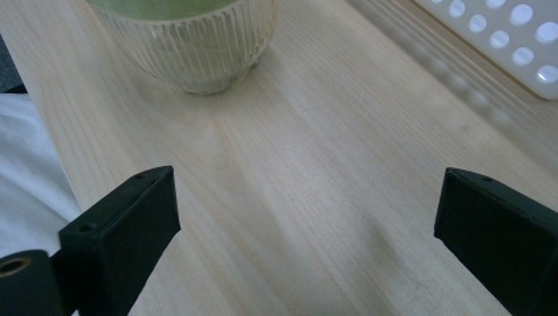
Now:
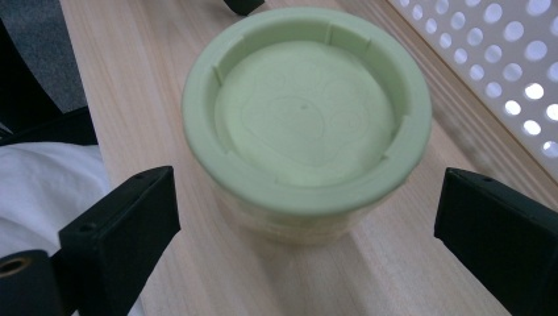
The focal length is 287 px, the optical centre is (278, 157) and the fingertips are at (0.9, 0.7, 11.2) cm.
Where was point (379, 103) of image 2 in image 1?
out of view
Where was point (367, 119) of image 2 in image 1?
out of view
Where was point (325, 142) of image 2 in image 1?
out of view
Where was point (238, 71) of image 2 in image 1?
out of view
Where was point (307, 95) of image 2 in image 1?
out of view
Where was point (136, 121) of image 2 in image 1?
[49, 33]
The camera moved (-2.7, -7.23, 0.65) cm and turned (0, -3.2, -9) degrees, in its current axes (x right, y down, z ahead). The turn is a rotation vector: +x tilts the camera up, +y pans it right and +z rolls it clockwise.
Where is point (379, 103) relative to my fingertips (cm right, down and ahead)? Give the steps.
In image 1: out of view, so can't triangulate
Estimated depth ≈ 9.9 cm
Right of the camera = (x − centre x) × depth / focal length = (379 − 278) × 9.9 / 287 = 3.5 cm
Down from the camera = (y − centre y) × depth / focal length = (103 − 157) × 9.9 / 287 = -1.9 cm
Offset = (right, down, depth) − fingertips = (3.5, -1.9, 9.9) − (0.9, 0.7, 11.2) = (2.6, -2.6, -1.3) cm
Would closing now pinch that exact spot? no
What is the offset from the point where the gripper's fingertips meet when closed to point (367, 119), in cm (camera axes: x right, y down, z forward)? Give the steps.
In image 1: out of view, so can't triangulate
Estimated depth ≈ 9.7 cm
Right of the camera = (x − centre x) × depth / focal length = (367 − 278) × 9.7 / 287 = 3.0 cm
Down from the camera = (y − centre y) × depth / focal length = (119 − 157) × 9.7 / 287 = -1.3 cm
Offset = (right, down, depth) − fingertips = (3.0, -1.3, 9.7) − (0.9, 0.7, 11.2) = (2.1, -2.0, -1.5) cm
Would closing now pinch that exact spot? no
